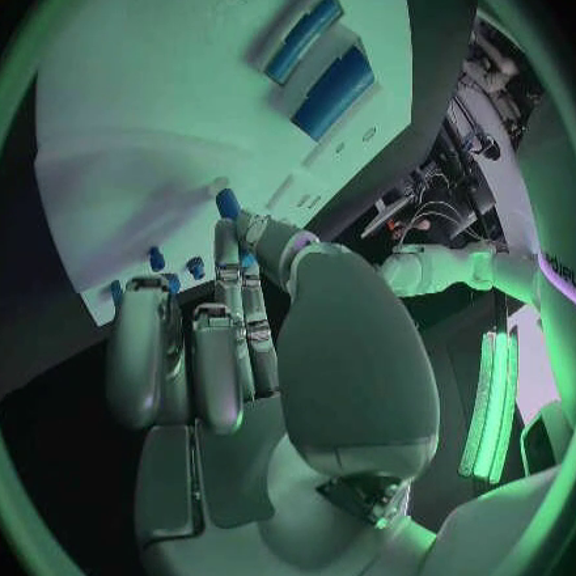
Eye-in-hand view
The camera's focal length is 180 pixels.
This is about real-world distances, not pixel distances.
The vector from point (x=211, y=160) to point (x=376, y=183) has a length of 450 millimeters.
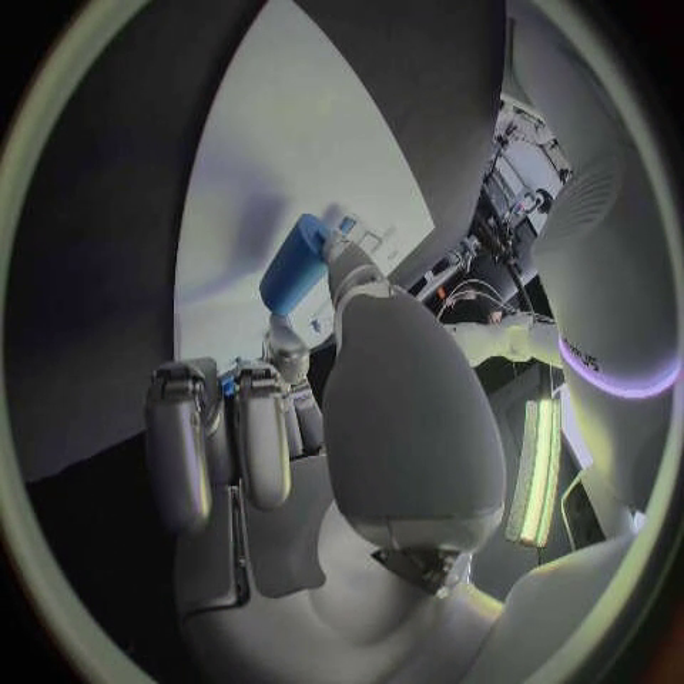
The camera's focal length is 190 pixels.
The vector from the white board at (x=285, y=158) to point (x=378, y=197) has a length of 107 millimeters.
